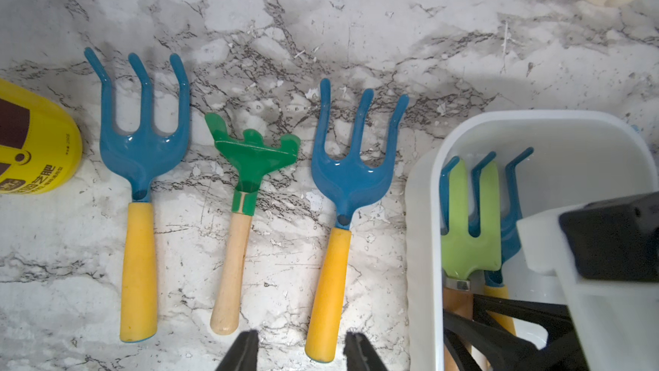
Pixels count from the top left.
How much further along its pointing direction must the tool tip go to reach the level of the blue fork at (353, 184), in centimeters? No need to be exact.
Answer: 14 cm
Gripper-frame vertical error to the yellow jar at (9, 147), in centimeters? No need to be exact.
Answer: 5 cm up
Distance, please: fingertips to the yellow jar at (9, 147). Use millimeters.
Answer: 203 mm
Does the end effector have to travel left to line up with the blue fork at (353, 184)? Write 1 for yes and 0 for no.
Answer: 0
